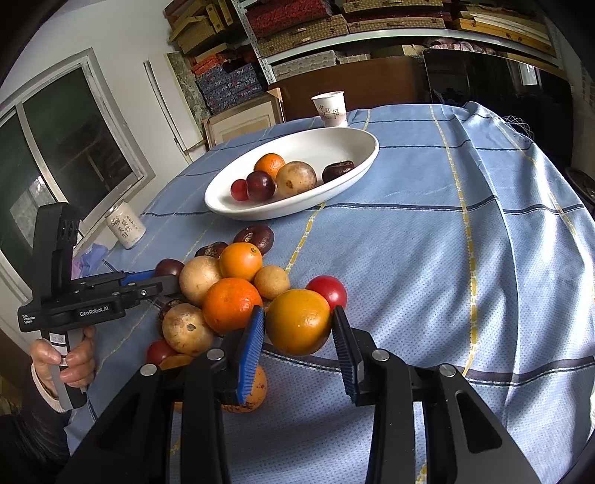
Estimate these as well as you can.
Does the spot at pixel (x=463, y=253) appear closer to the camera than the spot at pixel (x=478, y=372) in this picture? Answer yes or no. No
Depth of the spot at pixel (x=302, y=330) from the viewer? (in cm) 10.9
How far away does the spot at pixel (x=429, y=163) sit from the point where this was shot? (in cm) 25.6
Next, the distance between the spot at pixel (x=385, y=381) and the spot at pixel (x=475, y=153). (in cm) 31.7
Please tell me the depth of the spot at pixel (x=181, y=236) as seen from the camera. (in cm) 32.4
